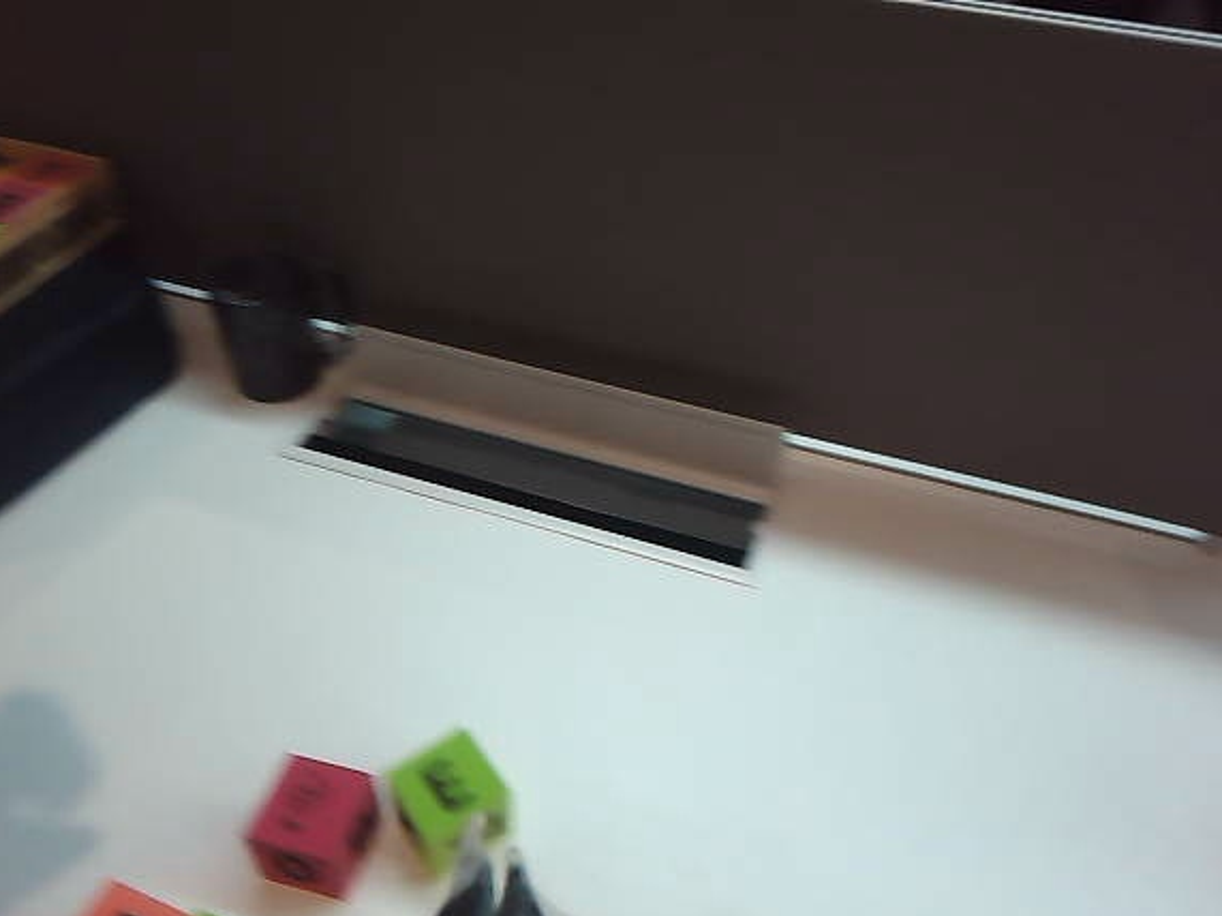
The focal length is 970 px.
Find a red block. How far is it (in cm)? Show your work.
Location: (309, 835)
Endpoints: (286, 882), (343, 767)
Apparent span = sqrt((343 - 286)**2 + (882 - 767)**2) = 128 px
Physical span ~ 6.7 cm
Distance = focal length * physical span / apparent span = 970 * 6.7 / 128 = 50.8 cm
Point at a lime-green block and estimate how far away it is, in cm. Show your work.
Location: (448, 782)
Endpoints: (407, 827), (496, 771)
Apparent span = sqrt((496 - 407)**2 + (827 - 771)**2) = 105 px
Physical span ~ 5.4 cm
Distance = focal length * physical span / apparent span = 970 * 5.4 / 105 = 49.9 cm
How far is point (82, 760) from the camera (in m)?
0.586
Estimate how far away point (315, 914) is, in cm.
52.5
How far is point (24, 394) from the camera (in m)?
0.703
